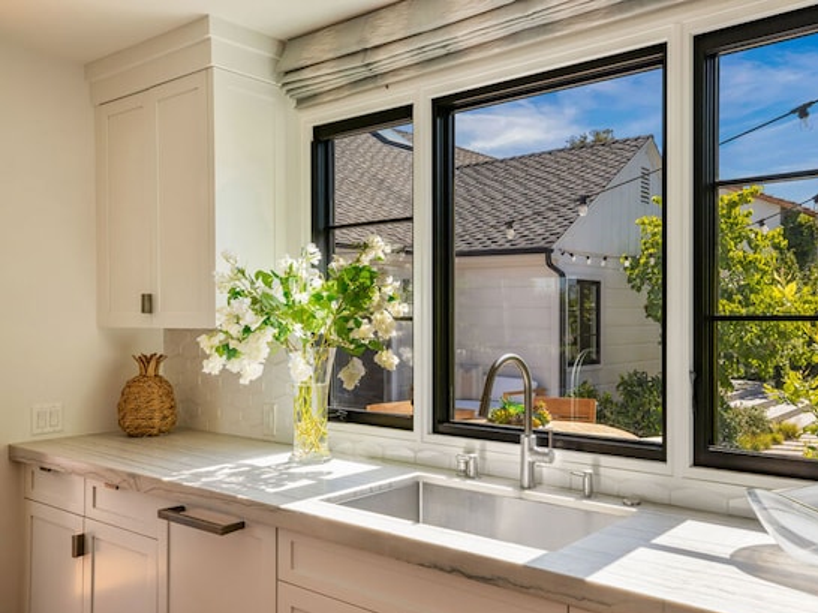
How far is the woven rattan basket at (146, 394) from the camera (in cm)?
300.4
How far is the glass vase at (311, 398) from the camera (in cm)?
249.6
